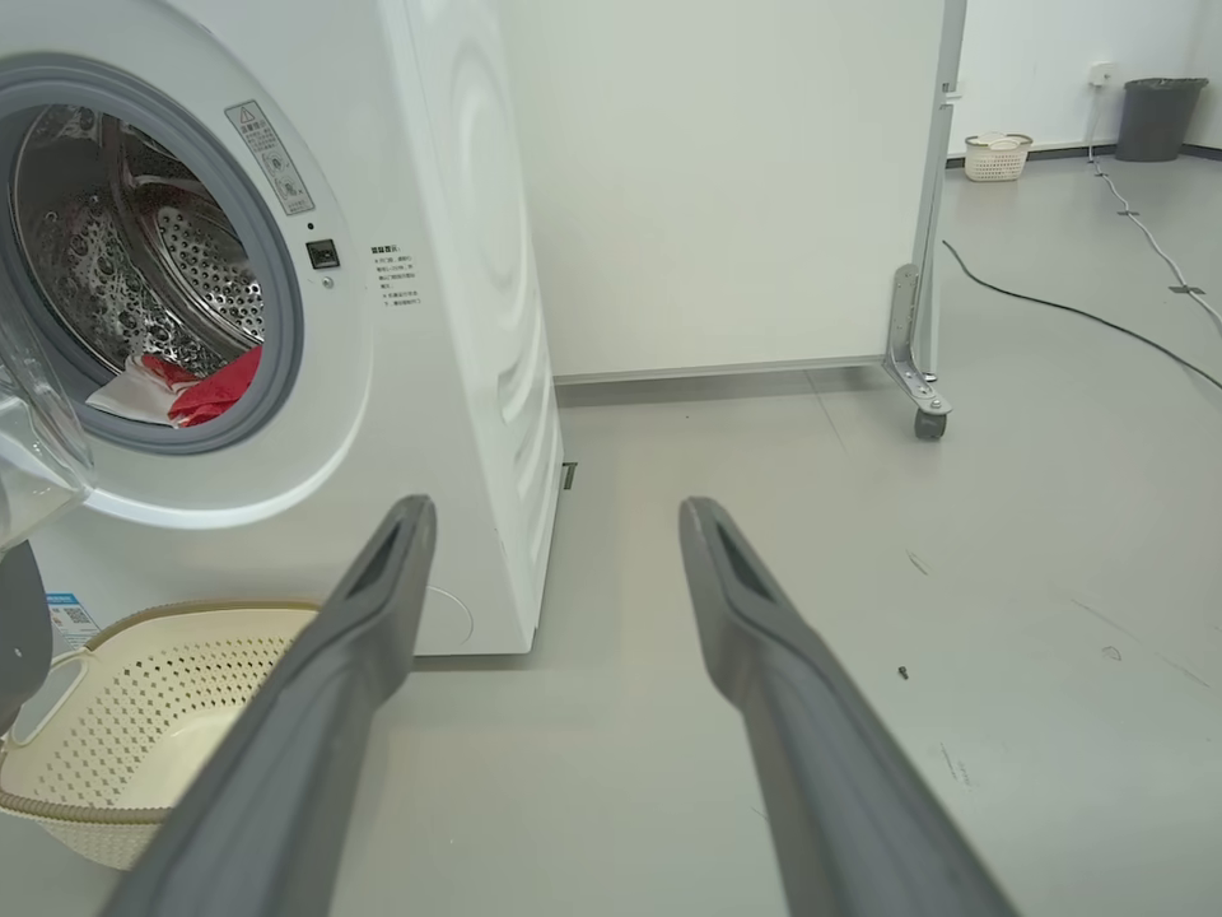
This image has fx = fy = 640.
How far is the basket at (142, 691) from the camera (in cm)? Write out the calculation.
Actual size ~ 24.6 cm
Endpoints: (44, 827), (207, 603)
Apparent size = sqrt((207 - 44)**2 + (827 - 603)**2) = 277 px
Depth = focal length * actual size / apparent size = 640 * 24.6 / 277 = 56.8 cm
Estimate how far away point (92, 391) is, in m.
0.628
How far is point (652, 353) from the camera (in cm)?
113.5
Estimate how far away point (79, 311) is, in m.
0.660
